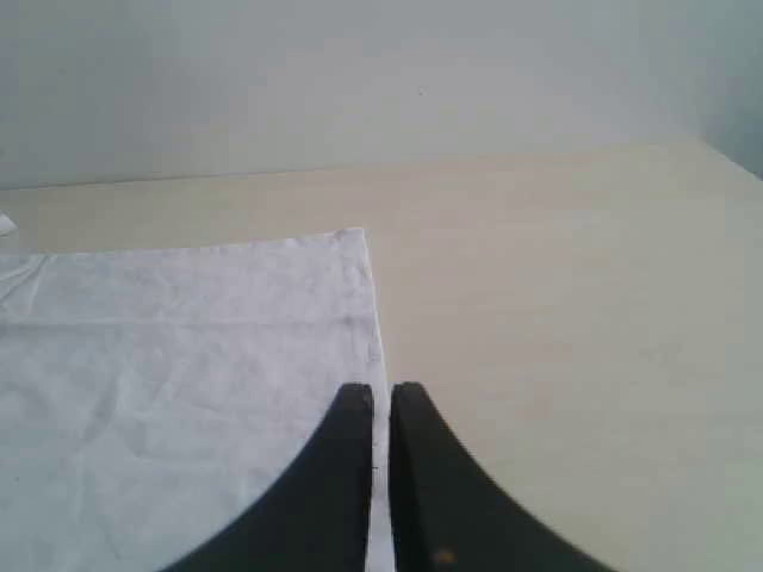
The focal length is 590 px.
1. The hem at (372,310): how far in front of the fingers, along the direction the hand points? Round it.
around 0.30m
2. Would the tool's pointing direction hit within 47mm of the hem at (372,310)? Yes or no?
no
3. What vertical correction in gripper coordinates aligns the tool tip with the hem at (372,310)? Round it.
0.11m down
